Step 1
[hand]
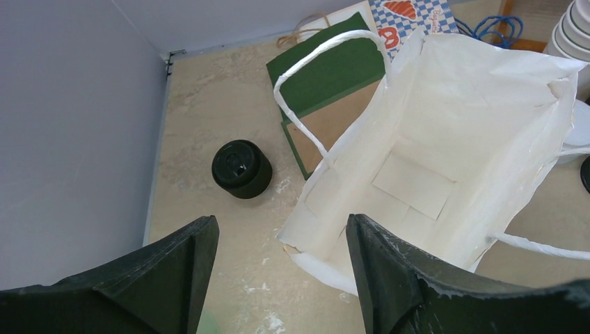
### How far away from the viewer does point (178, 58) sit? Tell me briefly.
Depth: 0.705 m.

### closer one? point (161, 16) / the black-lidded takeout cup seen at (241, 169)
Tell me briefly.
I'd say the black-lidded takeout cup seen at (241, 169).

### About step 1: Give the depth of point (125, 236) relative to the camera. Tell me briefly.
I'd estimate 0.524 m.

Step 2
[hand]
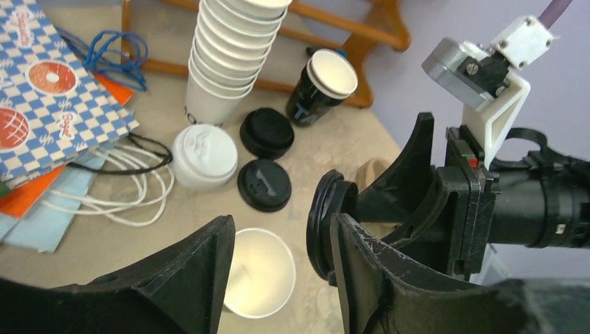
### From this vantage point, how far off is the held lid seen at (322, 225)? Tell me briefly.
I'd estimate 0.217 m.

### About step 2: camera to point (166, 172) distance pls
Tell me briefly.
Approximately 0.411 m.

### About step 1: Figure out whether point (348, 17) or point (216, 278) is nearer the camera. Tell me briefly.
Point (216, 278).

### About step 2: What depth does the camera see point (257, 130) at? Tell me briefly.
0.474 m from the camera.

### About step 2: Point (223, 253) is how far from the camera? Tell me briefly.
Roughly 0.126 m from the viewpoint.

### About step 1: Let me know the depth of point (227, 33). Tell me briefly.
Roughly 0.669 m from the viewpoint.

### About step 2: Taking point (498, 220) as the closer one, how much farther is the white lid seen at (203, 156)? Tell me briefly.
Depth difference is 0.217 m.

